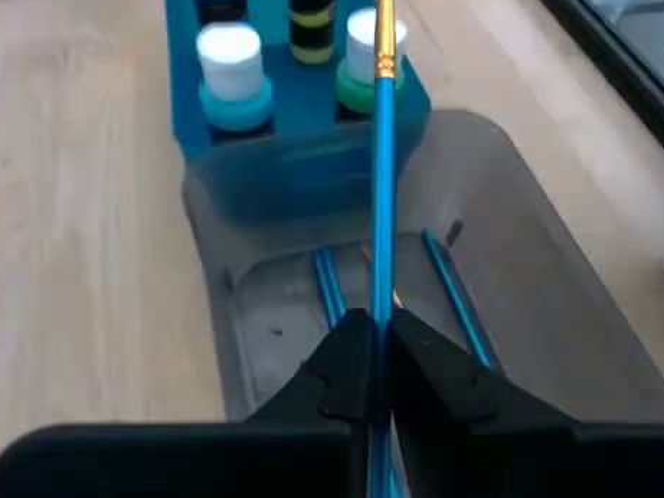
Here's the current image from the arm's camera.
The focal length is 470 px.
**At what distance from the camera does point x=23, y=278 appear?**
243 millimeters

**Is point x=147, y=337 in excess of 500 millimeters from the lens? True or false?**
false

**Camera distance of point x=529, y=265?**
262 millimeters

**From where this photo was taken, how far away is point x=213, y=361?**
224 millimeters

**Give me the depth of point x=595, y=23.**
370 millimeters

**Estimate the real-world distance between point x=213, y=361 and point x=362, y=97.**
145 millimeters

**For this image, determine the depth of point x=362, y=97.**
220 millimeters

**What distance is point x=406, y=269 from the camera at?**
255 millimeters

